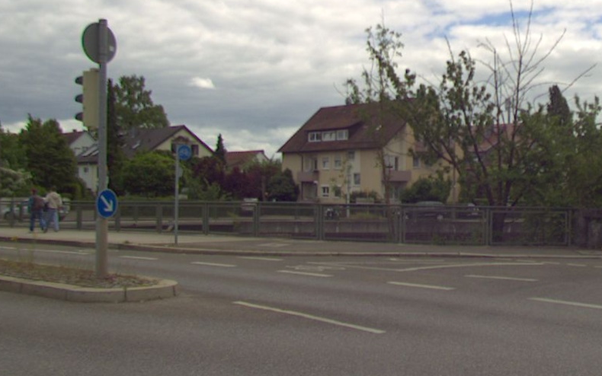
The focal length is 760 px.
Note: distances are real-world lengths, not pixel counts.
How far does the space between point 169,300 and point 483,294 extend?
4550mm

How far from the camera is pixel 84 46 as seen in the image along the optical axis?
11594mm

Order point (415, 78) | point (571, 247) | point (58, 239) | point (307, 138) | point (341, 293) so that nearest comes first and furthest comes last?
point (341, 293)
point (571, 247)
point (415, 78)
point (58, 239)
point (307, 138)

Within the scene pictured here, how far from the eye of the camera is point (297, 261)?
18.7 metres

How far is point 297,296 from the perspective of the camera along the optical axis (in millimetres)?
11217

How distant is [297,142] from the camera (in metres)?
80.2

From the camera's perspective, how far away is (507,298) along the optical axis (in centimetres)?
1081

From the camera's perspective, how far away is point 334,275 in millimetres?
14975

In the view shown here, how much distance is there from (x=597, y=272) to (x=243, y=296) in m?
7.97

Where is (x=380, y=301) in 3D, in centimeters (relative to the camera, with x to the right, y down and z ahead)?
(111, 153, 1044)

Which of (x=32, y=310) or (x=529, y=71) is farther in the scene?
(x=529, y=71)

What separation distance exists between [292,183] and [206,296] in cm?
6742

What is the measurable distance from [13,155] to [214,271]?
5771 cm

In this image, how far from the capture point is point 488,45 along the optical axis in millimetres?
23091

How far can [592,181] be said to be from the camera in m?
21.4

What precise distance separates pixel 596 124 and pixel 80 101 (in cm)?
1483

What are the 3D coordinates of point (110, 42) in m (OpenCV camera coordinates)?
(-2.77, -2.11, 11.90)

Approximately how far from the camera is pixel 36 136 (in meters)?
72.4

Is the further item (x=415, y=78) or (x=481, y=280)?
(x=415, y=78)

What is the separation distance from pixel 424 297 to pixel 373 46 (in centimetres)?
1320

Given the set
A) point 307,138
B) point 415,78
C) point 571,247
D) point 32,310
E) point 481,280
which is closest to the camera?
point 32,310

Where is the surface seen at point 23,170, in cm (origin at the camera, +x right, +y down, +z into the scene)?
(-2318, -147, 6921)
